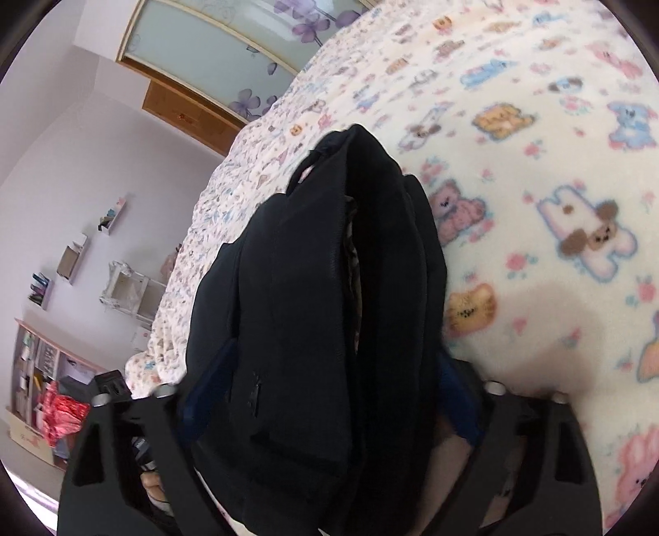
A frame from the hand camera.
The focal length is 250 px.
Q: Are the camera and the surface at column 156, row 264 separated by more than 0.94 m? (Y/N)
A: Y.
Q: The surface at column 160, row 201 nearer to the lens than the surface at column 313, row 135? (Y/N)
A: N.
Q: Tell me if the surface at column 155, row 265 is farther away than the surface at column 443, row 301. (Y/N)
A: Y.
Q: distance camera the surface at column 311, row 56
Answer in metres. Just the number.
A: 1.47
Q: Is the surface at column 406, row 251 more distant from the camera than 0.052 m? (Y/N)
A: Y.
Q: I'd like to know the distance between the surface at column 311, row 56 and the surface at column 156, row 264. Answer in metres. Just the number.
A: 2.45
